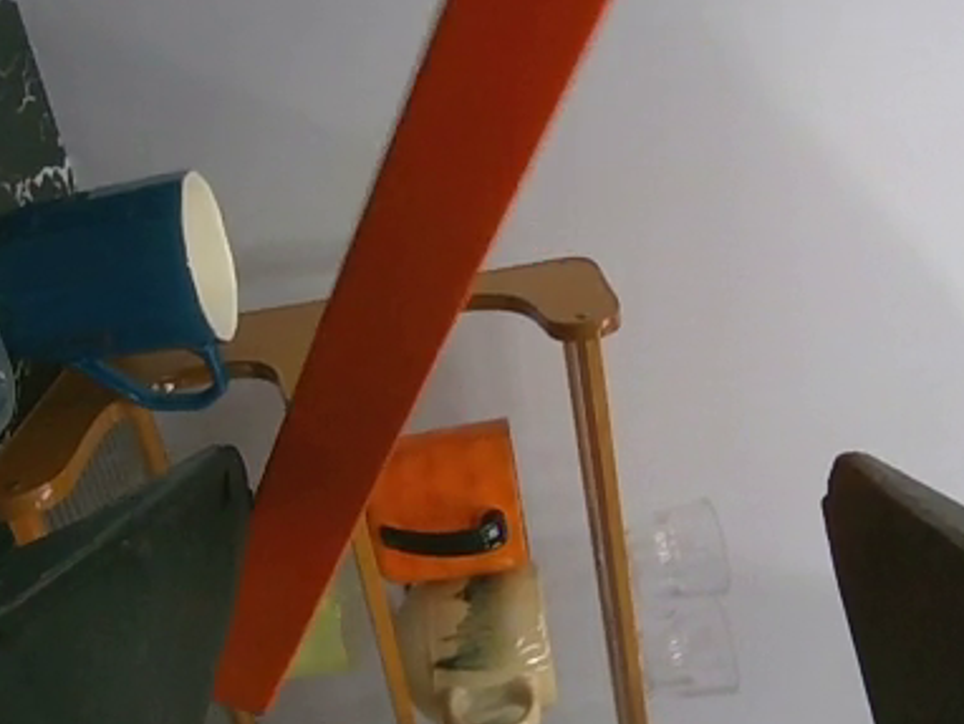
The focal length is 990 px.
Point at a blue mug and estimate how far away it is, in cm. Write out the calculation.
Pixel: (114, 271)
Edge pixels: (0, 331), (234, 279)
Size in pixels = √((234 − 0)² + (331 − 279)²) = 240 px
Real size ≈ 10.9 cm
Depth = focal length × real size / size in pixels = 990 × 10.9 / 240 = 45.0 cm
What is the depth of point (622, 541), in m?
0.570
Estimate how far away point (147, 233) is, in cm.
43.5
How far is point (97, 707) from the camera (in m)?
0.095
